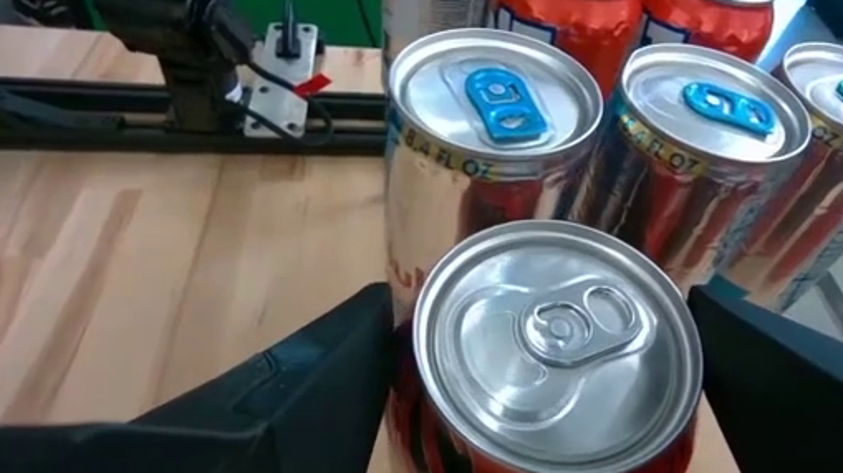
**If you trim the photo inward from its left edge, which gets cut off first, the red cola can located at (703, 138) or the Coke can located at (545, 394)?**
The Coke can

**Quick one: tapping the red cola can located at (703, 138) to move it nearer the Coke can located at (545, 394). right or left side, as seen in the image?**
Right

